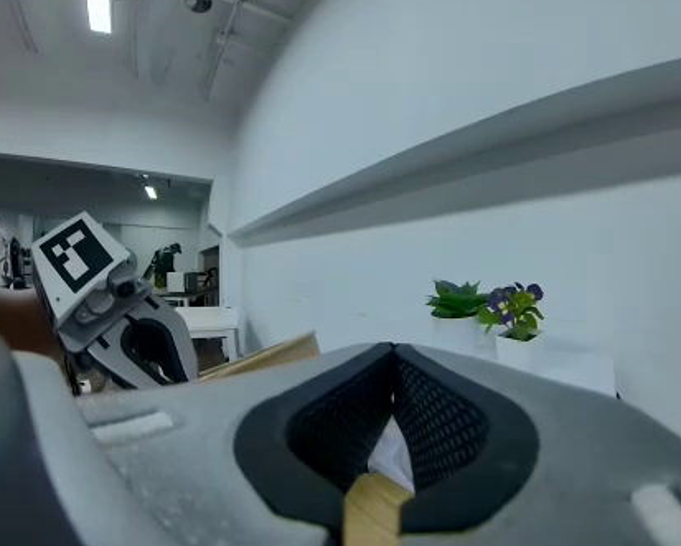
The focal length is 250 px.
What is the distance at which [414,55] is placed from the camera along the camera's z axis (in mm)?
494

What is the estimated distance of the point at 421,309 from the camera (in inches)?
29.61

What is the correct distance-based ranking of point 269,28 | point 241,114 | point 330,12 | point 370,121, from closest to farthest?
point 370,121 → point 330,12 → point 269,28 → point 241,114

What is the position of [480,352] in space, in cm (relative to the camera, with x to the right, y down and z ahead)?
(27.2, 17.1, 45.1)

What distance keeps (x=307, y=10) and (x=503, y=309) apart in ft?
6.850

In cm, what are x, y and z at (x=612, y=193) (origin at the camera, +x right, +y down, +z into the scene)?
(52.8, -13.3, 29.0)

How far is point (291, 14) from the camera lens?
4.521 ft

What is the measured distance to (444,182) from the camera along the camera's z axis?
0.635 metres

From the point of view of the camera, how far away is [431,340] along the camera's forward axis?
28.65 inches

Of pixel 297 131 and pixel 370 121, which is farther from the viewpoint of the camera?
pixel 297 131

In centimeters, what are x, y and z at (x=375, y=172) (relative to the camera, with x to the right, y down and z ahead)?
(10.1, -31.3, 73.1)

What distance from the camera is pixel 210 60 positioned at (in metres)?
1.940

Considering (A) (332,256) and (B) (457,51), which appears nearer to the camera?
(B) (457,51)

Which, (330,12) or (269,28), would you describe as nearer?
(330,12)

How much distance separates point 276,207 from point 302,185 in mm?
335

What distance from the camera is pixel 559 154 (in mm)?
365

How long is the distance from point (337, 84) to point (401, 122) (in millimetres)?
475

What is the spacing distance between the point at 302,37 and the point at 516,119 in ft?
5.163

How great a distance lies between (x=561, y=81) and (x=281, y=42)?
2.266 m

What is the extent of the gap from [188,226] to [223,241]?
264.9cm

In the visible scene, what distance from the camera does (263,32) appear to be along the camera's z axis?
155.7 cm

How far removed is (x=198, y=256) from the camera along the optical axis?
191.85 inches

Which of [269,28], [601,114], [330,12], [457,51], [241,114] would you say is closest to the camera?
[601,114]
